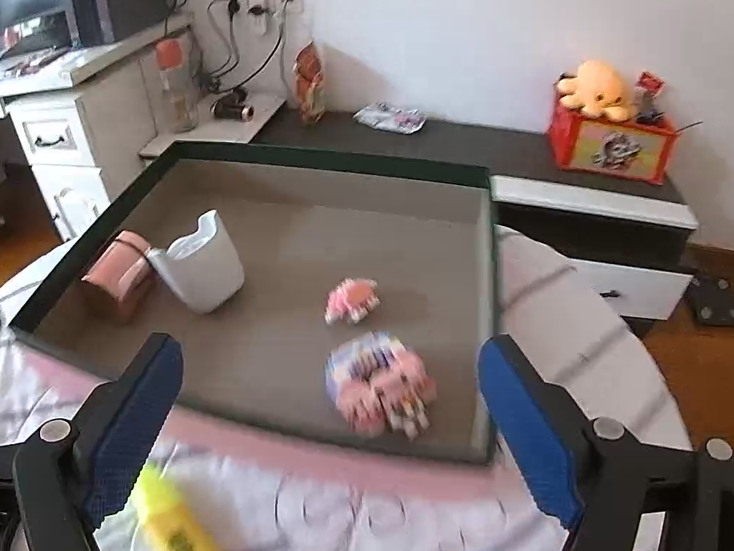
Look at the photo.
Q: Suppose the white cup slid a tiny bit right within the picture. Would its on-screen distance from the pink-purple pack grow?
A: no
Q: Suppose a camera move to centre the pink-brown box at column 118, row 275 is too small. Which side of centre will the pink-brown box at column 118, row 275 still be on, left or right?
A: left
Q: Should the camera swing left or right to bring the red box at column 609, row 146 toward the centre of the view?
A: right
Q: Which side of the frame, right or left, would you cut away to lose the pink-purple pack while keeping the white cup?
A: right
